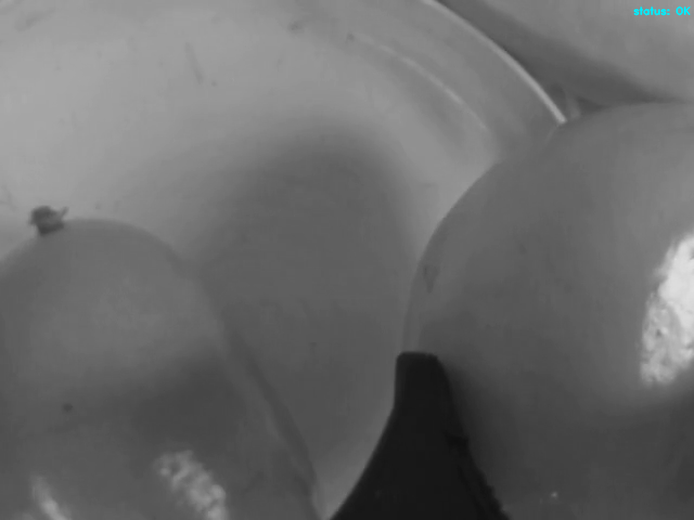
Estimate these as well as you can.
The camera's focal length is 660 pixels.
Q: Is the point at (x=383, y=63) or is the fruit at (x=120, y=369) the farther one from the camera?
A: the point at (x=383, y=63)
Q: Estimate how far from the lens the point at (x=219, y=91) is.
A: 164 mm
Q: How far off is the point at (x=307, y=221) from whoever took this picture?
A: 173 mm
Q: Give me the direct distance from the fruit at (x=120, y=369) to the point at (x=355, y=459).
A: 90 mm
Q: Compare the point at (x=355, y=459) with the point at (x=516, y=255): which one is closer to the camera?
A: the point at (x=516, y=255)
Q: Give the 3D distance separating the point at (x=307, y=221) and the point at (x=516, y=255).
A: 80 mm
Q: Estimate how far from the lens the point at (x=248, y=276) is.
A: 175 mm
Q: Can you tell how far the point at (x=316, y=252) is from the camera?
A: 176 mm
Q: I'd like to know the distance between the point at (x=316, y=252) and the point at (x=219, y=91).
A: 48 mm
